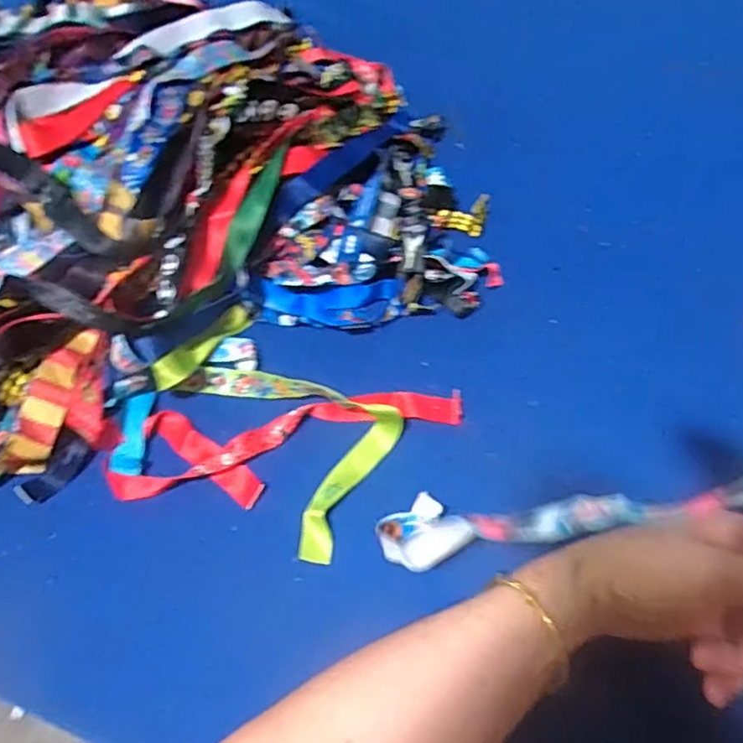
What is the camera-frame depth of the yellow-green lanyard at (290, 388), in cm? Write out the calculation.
Opposite edges: (160, 359), (328, 563)
Actual size across the view ~ 18.5 cm
Size in the image = sqrt((328 - 160)**2 + (563 - 359)**2) = 264 px
Focal length ~ 590 px
Distance = focal length * actual size / size in the image = 590 * 18.5 / 264 = 41.3 cm
